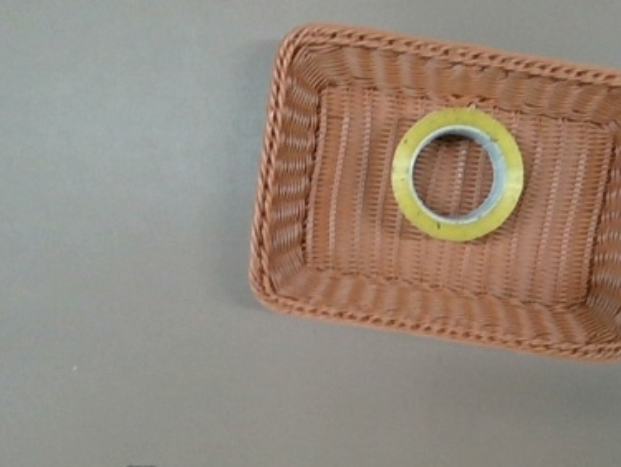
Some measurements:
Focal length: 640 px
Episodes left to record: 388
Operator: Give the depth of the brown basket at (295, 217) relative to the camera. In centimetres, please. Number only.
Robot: 60
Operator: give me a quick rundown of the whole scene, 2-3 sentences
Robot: A brownish-orange woven basket sits on a plain grey surface, with its right side cut off by the edge of the photo. Inside it lies a single roll of yellowish tape. The surface to the left of the basket is mostly empty.
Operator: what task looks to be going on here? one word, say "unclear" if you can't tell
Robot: Unclear
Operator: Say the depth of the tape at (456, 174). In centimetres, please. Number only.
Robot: 59
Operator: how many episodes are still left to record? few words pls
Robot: 388 episodes left
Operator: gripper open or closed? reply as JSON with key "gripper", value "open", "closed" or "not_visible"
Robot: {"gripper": "not_visible"}
